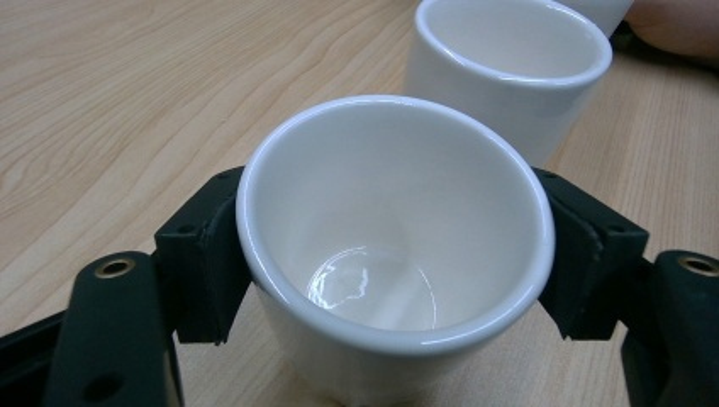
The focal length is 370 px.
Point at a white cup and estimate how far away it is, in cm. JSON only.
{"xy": [395, 226], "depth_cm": 11.9}
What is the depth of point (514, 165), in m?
0.087
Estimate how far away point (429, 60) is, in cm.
11.6
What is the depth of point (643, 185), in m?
0.178
